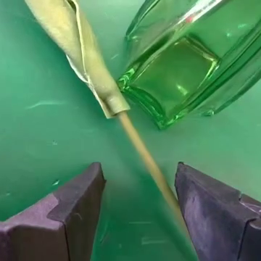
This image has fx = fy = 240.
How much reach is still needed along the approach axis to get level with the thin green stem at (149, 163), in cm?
Around 0.5 centimeters forward.

